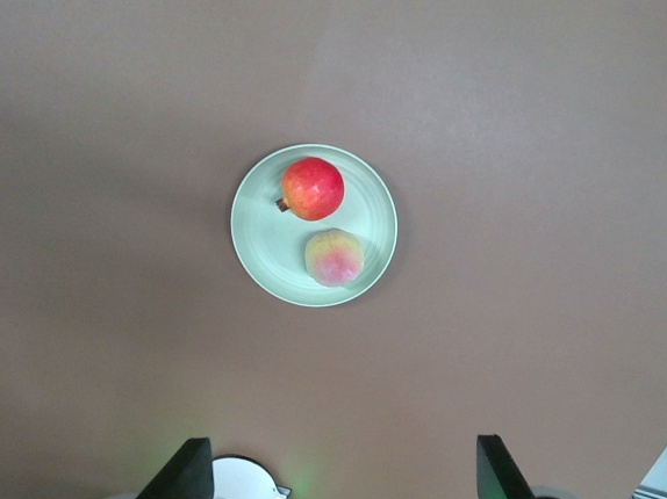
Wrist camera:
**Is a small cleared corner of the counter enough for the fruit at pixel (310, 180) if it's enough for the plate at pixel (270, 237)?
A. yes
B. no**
A

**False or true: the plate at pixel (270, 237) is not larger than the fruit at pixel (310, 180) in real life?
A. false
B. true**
A

